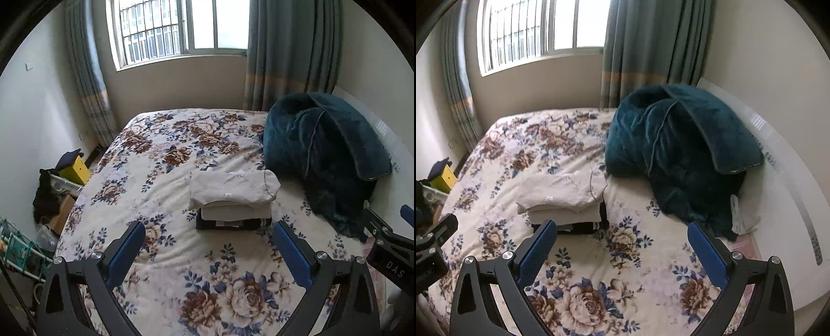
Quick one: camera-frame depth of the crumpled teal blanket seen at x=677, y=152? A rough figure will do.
73cm
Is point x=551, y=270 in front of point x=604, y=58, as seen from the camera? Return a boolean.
true
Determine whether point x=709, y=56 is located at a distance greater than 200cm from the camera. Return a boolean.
false
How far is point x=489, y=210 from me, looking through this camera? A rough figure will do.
61cm
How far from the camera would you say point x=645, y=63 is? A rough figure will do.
120cm
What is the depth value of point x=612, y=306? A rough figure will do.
45cm
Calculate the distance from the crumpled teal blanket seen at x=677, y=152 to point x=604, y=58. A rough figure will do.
105cm
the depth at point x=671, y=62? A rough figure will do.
124cm
